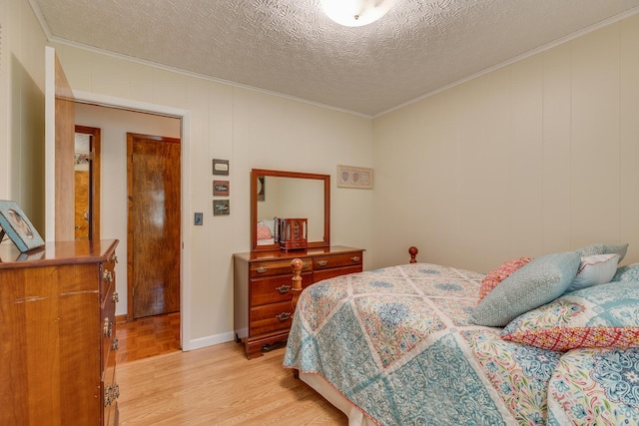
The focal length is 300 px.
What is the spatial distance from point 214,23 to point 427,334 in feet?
7.51

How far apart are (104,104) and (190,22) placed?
1.03m

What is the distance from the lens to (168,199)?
3.73m

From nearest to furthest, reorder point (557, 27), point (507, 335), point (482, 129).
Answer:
point (507, 335)
point (557, 27)
point (482, 129)

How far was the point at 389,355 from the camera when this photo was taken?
4.79 feet

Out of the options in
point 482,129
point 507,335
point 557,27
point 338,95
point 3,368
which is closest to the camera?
point 3,368

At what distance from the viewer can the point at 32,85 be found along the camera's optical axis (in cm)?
184

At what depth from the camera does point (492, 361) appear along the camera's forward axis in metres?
1.12

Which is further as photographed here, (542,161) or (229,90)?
(229,90)

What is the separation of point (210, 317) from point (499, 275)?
2.46 m

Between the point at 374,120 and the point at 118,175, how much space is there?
10.4 ft

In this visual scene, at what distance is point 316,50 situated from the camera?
7.74 ft

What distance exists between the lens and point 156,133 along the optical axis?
3637mm

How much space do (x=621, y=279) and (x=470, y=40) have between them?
1806 millimetres

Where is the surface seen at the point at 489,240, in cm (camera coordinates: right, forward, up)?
(153, 270, -25)

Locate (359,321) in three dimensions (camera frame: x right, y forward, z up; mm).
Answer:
(221, 1646, -595)

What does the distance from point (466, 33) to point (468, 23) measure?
0.38 ft

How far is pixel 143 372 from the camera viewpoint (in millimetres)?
2371

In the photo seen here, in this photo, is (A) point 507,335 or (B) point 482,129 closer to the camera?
(A) point 507,335

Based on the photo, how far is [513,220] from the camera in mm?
2535

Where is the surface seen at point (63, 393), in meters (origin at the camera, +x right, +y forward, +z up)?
(-0.85, 0.99, -0.60)

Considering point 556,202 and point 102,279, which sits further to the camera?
point 556,202

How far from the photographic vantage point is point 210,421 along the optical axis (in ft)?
5.95
